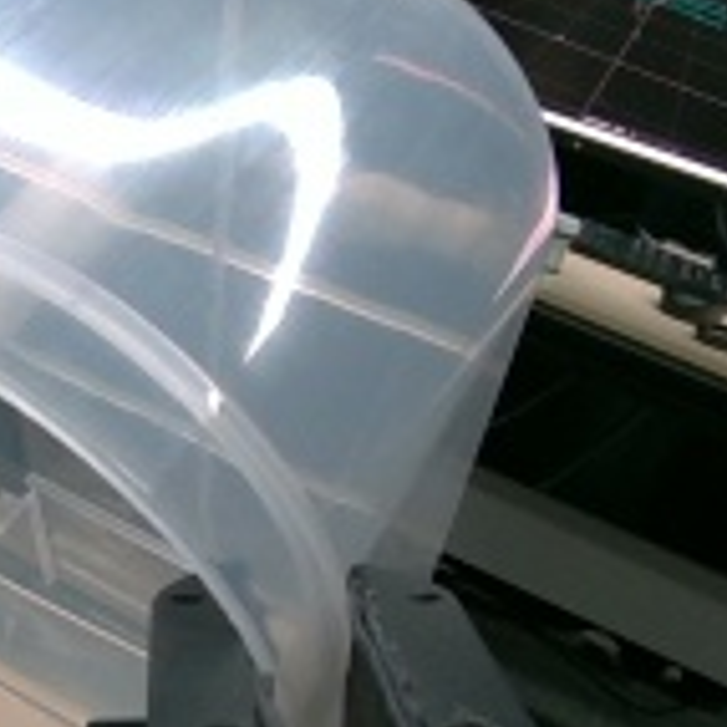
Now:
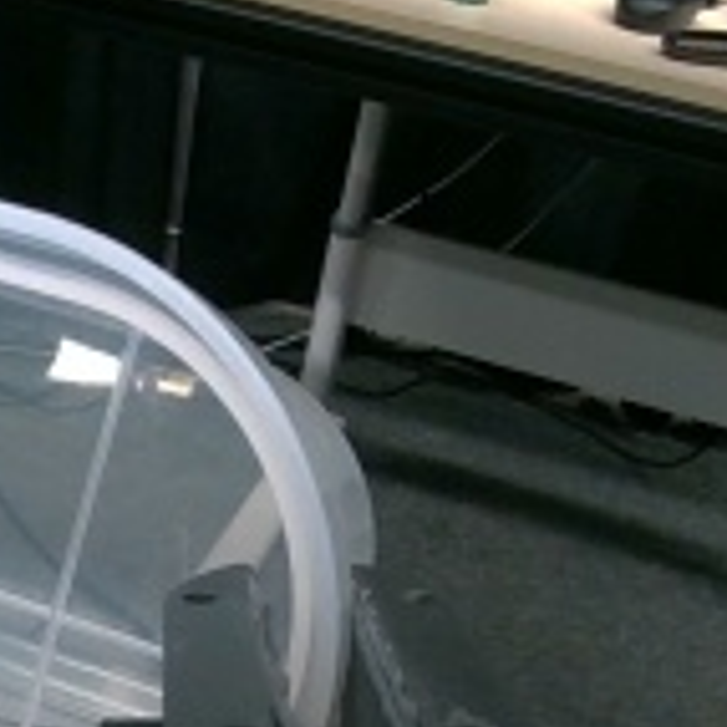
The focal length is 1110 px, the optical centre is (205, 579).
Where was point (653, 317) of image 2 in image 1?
[659, 568]
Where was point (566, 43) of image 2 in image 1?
[620, 314]
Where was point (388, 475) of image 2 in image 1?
hidden
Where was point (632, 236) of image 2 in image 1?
[648, 501]
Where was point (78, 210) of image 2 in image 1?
hidden
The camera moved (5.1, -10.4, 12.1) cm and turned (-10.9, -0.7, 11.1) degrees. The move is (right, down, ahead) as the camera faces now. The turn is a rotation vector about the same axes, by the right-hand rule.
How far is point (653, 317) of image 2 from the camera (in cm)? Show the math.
In image 1: (659, 568)
Lens distortion: small
Without the rotation = (659, 568) rotated by (10.9, 0.7, -11.1) degrees = (656, 262)
Parallax in y = 262 - 317 = -55 px
Pixels from centre = 262 - 579 = -317 px
Depth = (focal length × move down - pixels from centre × move ahead) / parallax = (1110 × (-10.4) - (-317) × 12.1) / (-55) = (-11544 - (-3835.7)) / (-55) = -7708.3 / (-55) = 140.2 cm
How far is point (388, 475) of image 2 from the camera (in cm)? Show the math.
In image 1: hidden, so can't triangulate
Depth ≈ 172.2 cm
